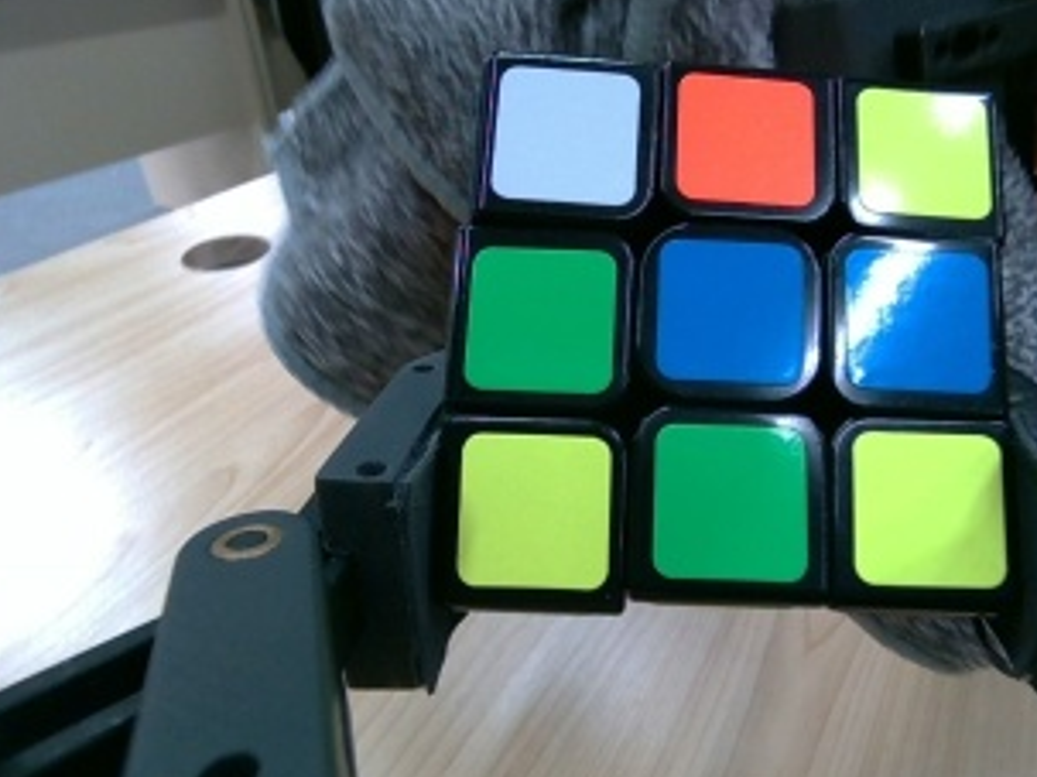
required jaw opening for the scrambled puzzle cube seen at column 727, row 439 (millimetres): 62
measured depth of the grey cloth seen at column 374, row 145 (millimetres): 151
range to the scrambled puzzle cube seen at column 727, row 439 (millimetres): 81
